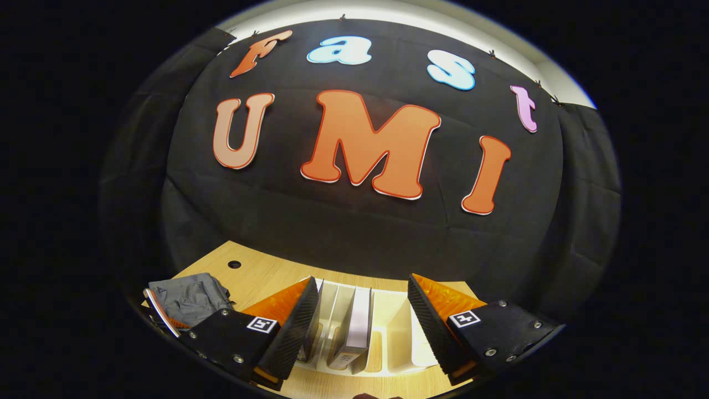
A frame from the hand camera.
The surface at column 374, row 78 vs the surface at column 307, row 231, which is nearer the lens?
=> the surface at column 374, row 78
Taking depth into account, what's the distance between the surface at column 374, row 78 and the surface at column 428, row 87, in m?
=> approximately 0.167 m
Which is farther out, the surface at column 466, row 313 or the surface at column 241, row 129?
=> the surface at column 241, row 129
delta depth the surface at column 274, row 252 vs the surface at column 350, row 79, in m?
=> approximately 0.246 m
Tell me how far it is between the surface at column 307, row 231 and the surface at column 466, row 313. (in m)
=> approximately 0.581 m
What depth does the camera see the surface at column 428, row 87 at, in m?
=> approximately 0.394 m
Distance of the surface at column 241, row 129 relative to the surface at column 274, row 252, in m?
=> approximately 0.552 m
